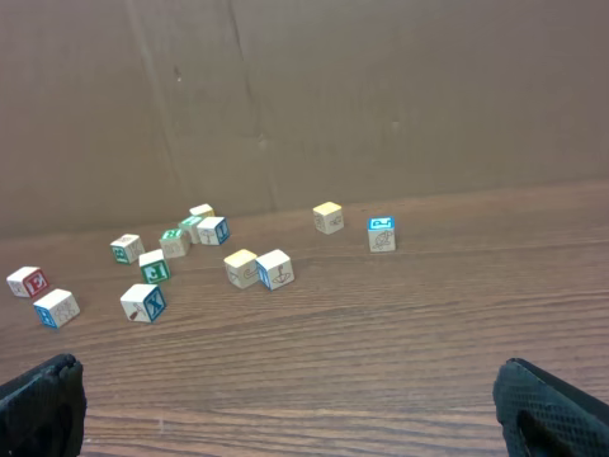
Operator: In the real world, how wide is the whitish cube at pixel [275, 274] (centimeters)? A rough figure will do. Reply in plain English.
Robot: It measures about 4 cm.
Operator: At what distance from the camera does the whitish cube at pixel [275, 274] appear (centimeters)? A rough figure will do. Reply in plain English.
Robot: Depth: 45 cm.
